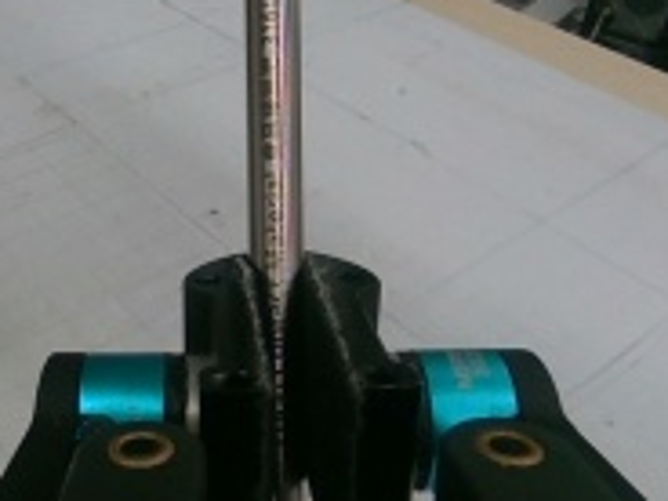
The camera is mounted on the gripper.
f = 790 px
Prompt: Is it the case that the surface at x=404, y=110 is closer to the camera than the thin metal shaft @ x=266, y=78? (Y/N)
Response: N

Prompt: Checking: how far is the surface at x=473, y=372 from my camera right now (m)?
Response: 0.086 meters from the camera.

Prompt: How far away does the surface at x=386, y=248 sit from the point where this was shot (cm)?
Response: Looks like 35.1 centimeters.

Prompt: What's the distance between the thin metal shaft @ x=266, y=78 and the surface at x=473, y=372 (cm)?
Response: Roughly 4.3 centimeters in a straight line.

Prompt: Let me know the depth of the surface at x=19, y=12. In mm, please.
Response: Roughly 500 millimeters.

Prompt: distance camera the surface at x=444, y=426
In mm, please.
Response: Its depth is about 81 millimeters.

